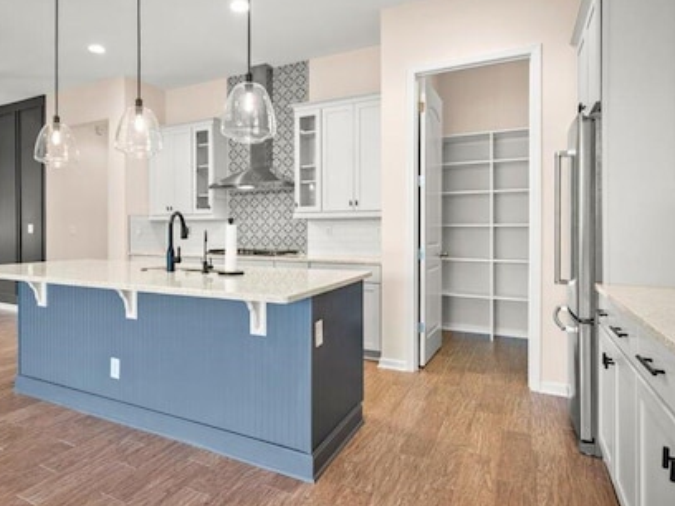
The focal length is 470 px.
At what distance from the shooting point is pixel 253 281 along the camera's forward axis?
95.9 inches

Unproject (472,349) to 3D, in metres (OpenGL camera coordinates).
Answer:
(1.26, -0.93, -4.85)

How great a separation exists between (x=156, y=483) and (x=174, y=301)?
3.07 feet

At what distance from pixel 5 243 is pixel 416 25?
648 centimetres

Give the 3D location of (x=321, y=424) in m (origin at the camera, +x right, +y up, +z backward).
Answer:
(-0.10, -0.87, -2.44)

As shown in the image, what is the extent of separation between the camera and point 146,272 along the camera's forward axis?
292 centimetres

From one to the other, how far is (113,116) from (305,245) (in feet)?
9.55

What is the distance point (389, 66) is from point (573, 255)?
216 cm

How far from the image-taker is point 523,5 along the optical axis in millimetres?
3651

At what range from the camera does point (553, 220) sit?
360cm

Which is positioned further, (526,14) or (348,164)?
(348,164)

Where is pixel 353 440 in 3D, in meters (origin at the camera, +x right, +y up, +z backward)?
(0.07, -1.06, -2.75)

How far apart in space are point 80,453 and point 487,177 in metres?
4.62

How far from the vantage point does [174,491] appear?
2112 mm

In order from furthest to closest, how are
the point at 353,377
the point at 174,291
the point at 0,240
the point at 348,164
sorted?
the point at 0,240
the point at 348,164
the point at 353,377
the point at 174,291

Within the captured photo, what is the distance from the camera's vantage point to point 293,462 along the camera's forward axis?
91.5 inches

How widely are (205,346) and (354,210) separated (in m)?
2.39

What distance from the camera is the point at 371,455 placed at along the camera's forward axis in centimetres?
259

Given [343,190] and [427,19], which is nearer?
[427,19]

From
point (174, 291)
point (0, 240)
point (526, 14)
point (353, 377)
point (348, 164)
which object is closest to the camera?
point (174, 291)

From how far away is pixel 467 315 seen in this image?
5.57 m

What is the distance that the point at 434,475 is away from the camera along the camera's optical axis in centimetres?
243
